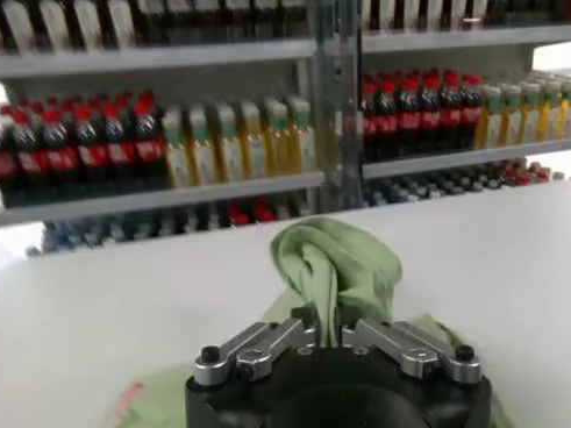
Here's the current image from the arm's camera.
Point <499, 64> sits 150.1cm from the camera.
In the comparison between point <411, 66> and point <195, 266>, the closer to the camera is point <195, 266>.
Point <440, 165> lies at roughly 119.4cm from the camera.
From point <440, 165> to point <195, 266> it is 92.7cm.
